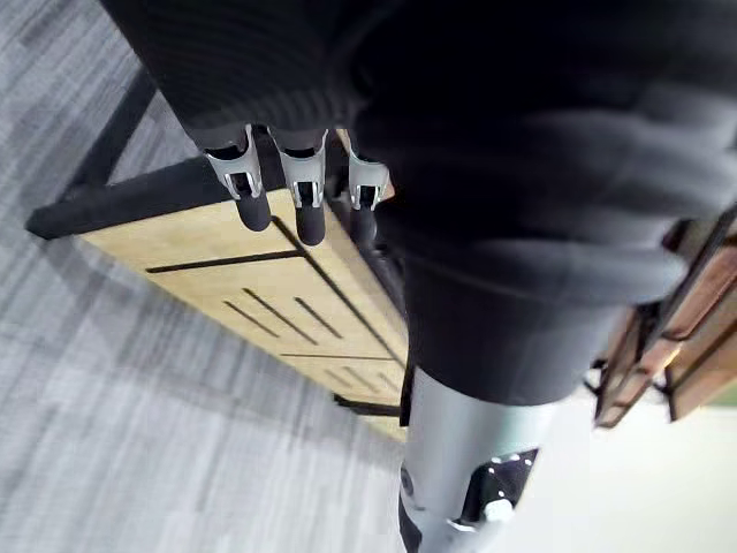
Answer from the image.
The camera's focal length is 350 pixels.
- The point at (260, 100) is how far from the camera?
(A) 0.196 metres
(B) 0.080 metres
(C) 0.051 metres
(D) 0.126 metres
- B
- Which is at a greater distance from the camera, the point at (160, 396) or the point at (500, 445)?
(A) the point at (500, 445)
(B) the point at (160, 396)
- B
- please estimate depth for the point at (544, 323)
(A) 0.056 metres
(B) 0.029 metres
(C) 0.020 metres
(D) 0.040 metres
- A
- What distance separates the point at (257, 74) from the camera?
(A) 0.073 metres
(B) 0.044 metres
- A
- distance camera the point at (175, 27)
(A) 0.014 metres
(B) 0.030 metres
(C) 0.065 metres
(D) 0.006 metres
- C
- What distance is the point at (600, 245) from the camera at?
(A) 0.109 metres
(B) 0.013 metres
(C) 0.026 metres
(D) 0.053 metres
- D
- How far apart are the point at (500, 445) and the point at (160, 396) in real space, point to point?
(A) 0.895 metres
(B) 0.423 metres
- A
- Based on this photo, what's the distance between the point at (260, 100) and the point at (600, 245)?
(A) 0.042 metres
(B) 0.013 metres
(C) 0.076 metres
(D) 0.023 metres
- C
